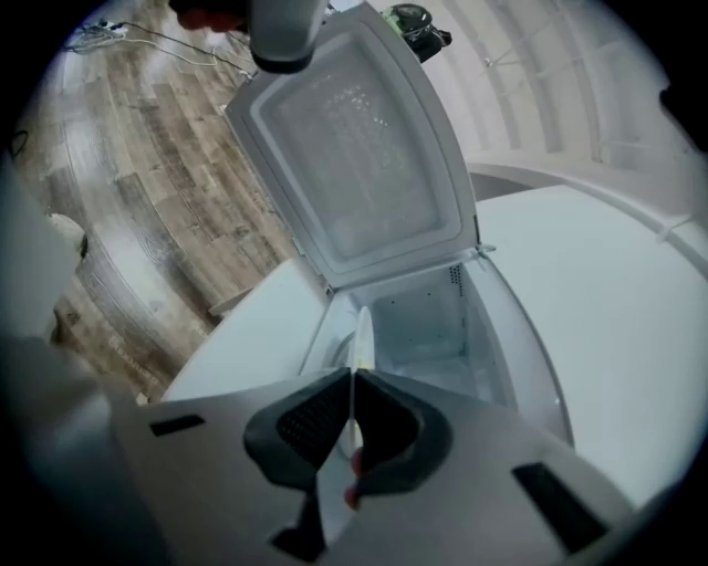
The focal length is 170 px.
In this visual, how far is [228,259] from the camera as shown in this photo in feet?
1.68

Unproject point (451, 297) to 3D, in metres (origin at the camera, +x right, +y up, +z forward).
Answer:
(0.148, -0.020, 0.237)

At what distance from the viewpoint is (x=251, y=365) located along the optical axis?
0.15 meters

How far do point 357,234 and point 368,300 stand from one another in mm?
105

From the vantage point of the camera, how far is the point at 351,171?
17.7 cm

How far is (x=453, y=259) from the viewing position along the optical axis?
0.651ft

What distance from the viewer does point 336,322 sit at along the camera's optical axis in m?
0.23

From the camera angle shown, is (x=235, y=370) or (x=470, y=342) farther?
(x=470, y=342)

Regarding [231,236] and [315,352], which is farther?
[231,236]

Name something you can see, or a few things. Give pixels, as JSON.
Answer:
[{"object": "plate", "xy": [361, 338]}]

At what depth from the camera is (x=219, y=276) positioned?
47.6 centimetres

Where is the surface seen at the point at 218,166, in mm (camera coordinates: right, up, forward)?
(-557, 482, 478)

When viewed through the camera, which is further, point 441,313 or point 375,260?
point 441,313

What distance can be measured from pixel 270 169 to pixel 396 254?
20.6 cm

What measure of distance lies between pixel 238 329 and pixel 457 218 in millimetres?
272

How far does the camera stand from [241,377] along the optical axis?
136 mm

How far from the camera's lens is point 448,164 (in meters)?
0.14

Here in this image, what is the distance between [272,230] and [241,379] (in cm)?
71.6
